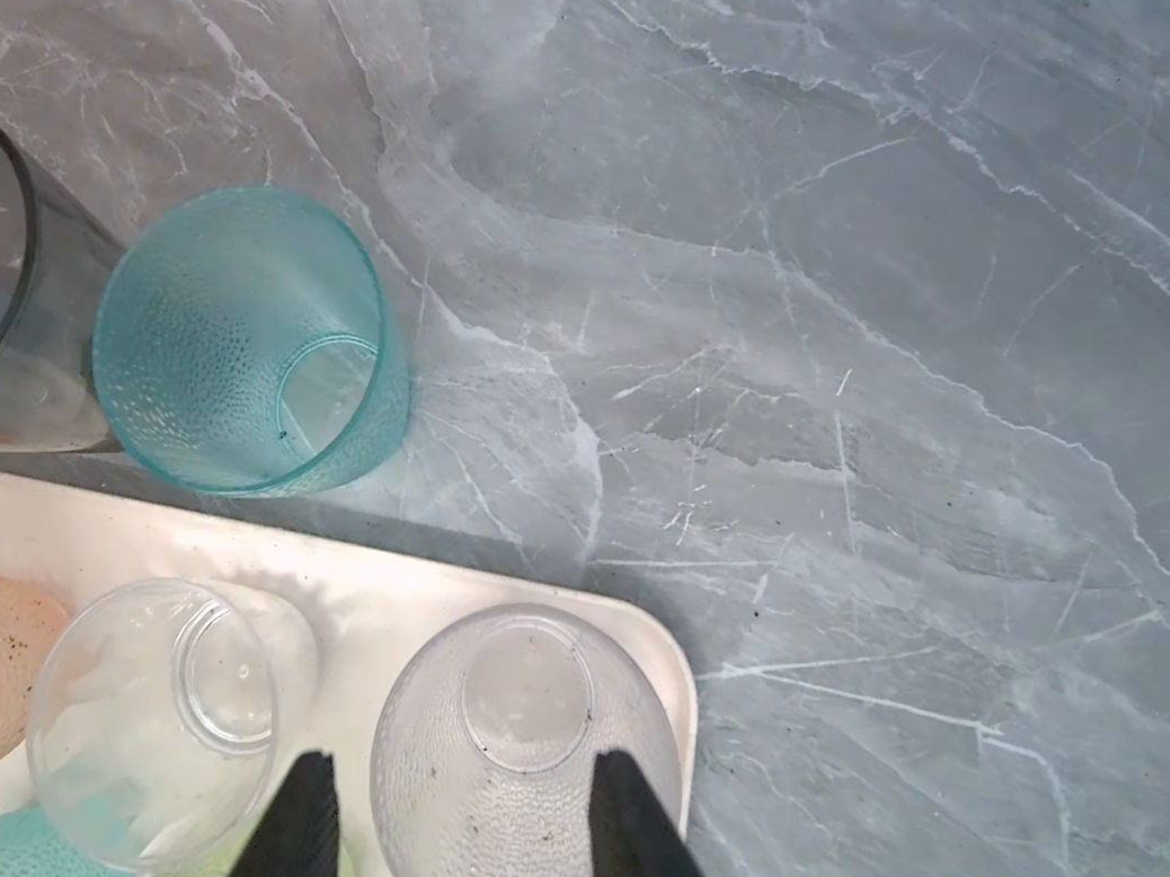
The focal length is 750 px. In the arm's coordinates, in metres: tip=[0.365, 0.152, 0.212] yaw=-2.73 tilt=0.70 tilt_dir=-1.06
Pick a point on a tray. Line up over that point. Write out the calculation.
Tray: pixel (75, 540)
Going straight down, the gripper lands at: (501, 667)
Gap right in the image ~ -0.174 m
Gap up in the image ~ 0.031 m
Image right, in the arm's axes = (cos(yaw), sin(yaw)) = (cos(-2.73), sin(-2.73)) = (-0.916, -0.400)
Image up, in the arm's axes = (-sin(yaw), cos(yaw)) = (0.400, -0.916)
Move = gap right * image right + gap up * image up = -0.174 * (-0.916, -0.400) + 0.031 * (0.400, -0.916) = (0.172, 0.041) m
New position = tip + move = (0.365, 0.152) + (0.172, 0.041) = (0.537, 0.193) m
Length of the move = sqrt(0.172**2 + 0.041**2) = 0.177 m
Already lined up (within 0.02 m)? 0.177 >= 0.02, so no
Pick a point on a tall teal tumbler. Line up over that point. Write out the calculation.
Tall teal tumbler: pixel (291, 410)
Going straight down, the gripper lands at: (501, 667)
Gap right in the image ~ -0.090 m
Gap up in the image ~ 0.080 m
Image right, in the arm's axes = (cos(yaw), sin(yaw)) = (cos(-2.73), sin(-2.73)) = (-0.916, -0.400)
Image up, in the arm's axes = (-sin(yaw), cos(yaw)) = (0.400, -0.916)
Move = gap right * image right + gap up * image up = -0.090 * (-0.916, -0.400) + 0.080 * (0.400, -0.916) = (0.114, -0.037) m
New position = tip + move = (0.365, 0.152) + (0.114, -0.037) = (0.479, 0.115) m
Length of the move = sqrt(0.114**2 + (-0.037)**2) = 0.120 m
Already lined up (within 0.02 m)? 0.120 >= 0.02, so no
